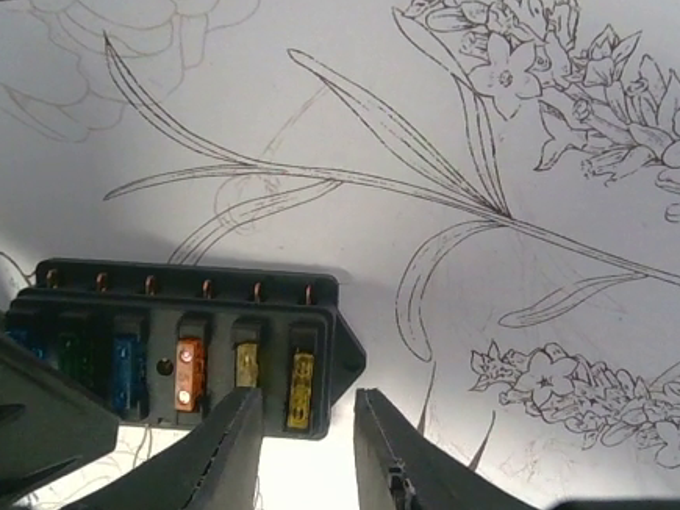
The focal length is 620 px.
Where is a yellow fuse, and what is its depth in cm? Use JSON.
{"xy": [299, 404], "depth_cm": 17.4}
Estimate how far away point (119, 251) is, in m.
0.195
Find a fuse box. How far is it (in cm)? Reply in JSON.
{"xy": [160, 340], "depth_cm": 17.2}
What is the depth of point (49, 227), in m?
0.195
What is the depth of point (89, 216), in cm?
19.4
